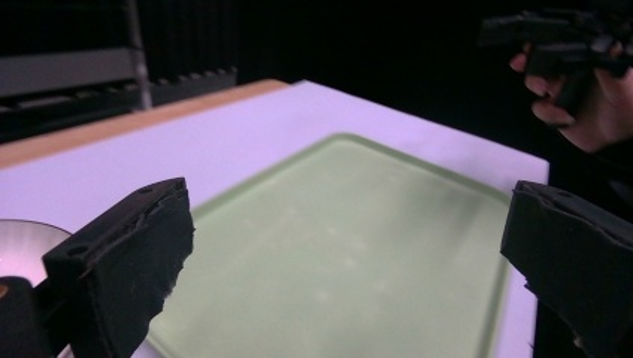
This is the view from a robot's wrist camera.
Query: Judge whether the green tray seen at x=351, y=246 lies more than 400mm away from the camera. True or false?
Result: False
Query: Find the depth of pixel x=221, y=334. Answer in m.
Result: About 0.219m
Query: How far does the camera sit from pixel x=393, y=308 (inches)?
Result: About 10.1in
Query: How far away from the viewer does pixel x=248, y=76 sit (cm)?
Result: About 162.9cm
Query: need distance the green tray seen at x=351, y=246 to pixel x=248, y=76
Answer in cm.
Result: About 149.2cm
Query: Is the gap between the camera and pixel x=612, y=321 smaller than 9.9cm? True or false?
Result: True
